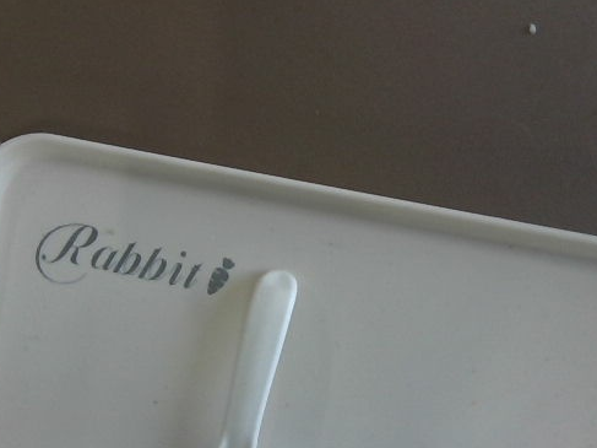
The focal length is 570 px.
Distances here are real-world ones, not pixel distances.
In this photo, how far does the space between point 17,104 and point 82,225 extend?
61 millimetres

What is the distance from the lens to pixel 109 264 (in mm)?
241

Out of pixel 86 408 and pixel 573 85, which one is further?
pixel 86 408

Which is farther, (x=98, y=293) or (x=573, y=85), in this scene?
(x=98, y=293)

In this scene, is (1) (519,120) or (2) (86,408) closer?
(1) (519,120)

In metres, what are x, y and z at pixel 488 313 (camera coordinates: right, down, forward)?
(0.074, 0.035, 0.226)

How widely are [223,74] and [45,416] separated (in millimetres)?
168

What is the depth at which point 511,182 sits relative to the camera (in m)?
0.225

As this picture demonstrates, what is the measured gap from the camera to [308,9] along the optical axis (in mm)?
230

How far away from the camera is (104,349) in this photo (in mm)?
243

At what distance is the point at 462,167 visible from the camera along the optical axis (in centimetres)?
22.6

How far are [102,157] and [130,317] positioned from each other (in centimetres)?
6.9

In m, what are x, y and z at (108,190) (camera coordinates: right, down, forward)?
(-0.081, -0.014, 0.240)

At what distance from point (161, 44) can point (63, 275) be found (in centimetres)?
10.8

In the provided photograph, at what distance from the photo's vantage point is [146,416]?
242 mm

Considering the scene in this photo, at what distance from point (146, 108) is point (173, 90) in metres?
0.014

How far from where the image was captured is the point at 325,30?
229 millimetres

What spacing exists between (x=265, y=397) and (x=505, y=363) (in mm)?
97

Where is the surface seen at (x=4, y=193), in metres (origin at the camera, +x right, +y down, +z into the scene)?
(-0.127, -0.013, 0.241)

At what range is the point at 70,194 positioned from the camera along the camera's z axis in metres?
0.241

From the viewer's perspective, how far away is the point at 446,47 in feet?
0.738
